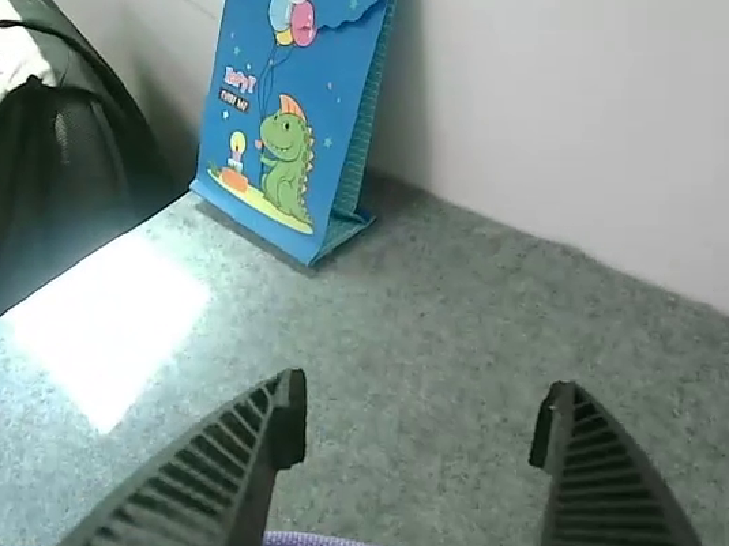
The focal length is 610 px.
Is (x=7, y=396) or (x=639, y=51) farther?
(x=7, y=396)

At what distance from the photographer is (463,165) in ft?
1.78

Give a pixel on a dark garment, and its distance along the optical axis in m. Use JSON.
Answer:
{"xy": [30, 162], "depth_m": 0.703}

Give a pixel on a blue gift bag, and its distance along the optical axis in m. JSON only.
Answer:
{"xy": [303, 94], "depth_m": 0.521}

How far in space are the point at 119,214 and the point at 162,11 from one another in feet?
0.81

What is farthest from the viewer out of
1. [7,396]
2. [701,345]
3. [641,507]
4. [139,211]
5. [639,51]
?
[139,211]

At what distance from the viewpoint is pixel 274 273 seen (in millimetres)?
549

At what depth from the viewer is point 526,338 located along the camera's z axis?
0.46 metres

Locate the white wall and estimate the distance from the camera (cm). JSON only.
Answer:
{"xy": [615, 94], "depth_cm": 41.3}

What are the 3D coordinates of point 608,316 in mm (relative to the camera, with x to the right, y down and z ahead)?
(182, 33, 463)

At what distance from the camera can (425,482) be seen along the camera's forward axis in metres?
0.39

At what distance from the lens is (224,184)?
23.77 inches

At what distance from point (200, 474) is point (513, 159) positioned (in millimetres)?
453

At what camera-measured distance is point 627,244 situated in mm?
476

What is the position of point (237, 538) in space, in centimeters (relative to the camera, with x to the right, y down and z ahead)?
(-1.8, 3.7, 8.7)

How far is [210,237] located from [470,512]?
0.36 metres

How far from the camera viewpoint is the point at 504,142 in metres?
0.50

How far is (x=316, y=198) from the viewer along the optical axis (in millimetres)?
529

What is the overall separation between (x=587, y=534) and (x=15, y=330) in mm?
574

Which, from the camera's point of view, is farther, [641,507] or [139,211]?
[139,211]
